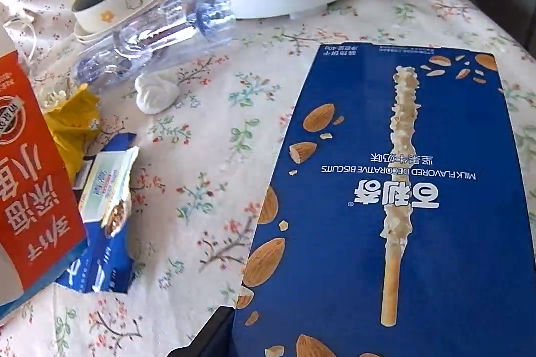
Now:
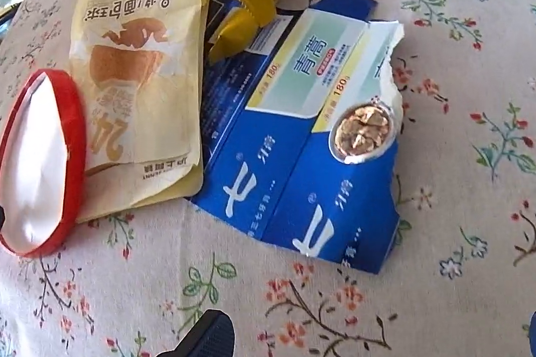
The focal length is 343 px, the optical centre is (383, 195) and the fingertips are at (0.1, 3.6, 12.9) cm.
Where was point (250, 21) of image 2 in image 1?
[71, 170]
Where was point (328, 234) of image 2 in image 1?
[103, 278]
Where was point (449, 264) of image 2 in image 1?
[163, 281]
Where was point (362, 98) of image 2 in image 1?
[117, 200]
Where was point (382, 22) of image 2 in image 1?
[131, 149]
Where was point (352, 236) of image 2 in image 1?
[112, 276]
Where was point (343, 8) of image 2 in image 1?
[117, 145]
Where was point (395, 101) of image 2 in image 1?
[128, 197]
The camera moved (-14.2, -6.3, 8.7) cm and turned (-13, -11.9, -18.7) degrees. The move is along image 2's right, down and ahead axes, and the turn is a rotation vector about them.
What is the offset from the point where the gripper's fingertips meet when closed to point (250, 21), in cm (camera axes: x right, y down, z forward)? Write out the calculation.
Same point in image 1: (71, 170)
Lens distortion: too large to triangulate
Depth by eye ≈ 16.9 cm
Right of the camera ≈ -7.7 cm
Down from the camera ≈ -10.1 cm
From the fingertips = (right, down, depth) − fingertips = (-7.7, -10.1, 16.9) − (0.1, 3.6, 12.9) = (-7.8, -13.7, 4.0) cm
Would the fingertips close on that exact spot? no
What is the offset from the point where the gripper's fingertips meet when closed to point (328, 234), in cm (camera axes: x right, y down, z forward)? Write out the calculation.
Same point in image 1: (103, 278)
Lens distortion: too large to triangulate
Depth by eye ≈ 13.9 cm
Right of the camera = (x − centre x) × depth / focal length = (328 − 383) × 13.9 / 343 = -2.2 cm
Down from the camera = (y − centre y) × depth / focal length = (234 − 195) × 13.9 / 343 = 1.6 cm
From the fingertips = (right, down, depth) − fingertips = (-2.2, 1.6, 13.9) − (0.1, 3.6, 12.9) = (-2.3, -2.0, 1.0) cm
Would the fingertips close on that exact spot? maybe
